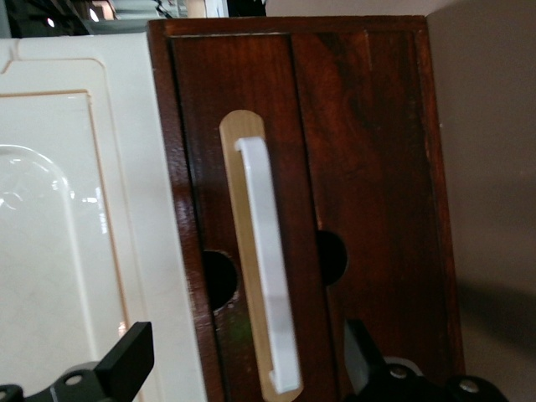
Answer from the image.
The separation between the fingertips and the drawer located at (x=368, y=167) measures five inches.
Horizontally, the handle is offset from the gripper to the right.
